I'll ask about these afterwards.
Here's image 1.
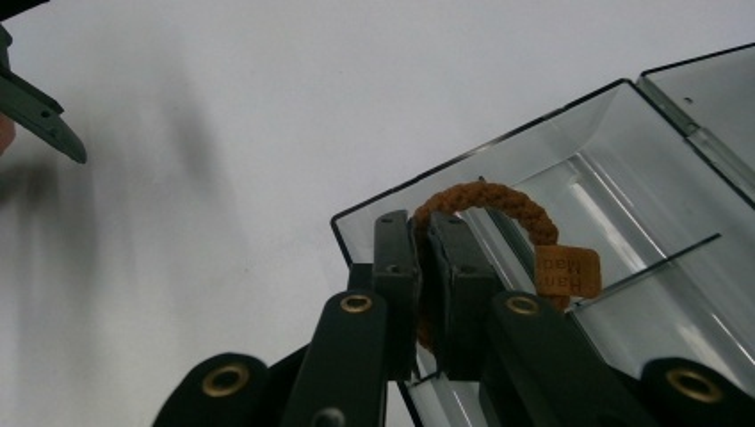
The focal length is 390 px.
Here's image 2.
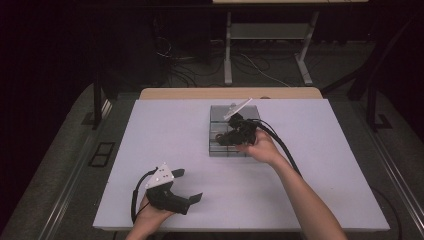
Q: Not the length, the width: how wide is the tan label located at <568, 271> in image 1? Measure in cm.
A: Approx. 1.3 cm
